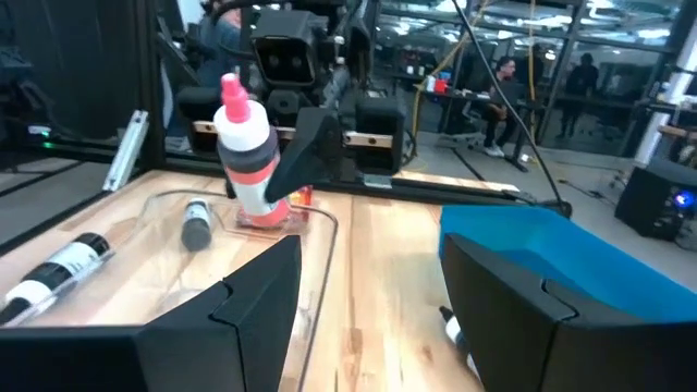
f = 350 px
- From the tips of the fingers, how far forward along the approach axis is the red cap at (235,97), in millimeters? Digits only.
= 87
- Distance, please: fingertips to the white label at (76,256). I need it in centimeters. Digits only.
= 36.0
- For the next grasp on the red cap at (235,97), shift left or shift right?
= left
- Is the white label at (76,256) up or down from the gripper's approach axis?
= down
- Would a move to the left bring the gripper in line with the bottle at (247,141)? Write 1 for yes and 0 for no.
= 1
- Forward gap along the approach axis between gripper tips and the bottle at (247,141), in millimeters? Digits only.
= 91
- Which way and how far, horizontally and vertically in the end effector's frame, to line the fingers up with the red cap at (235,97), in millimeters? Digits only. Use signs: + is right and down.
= [-67, -38]
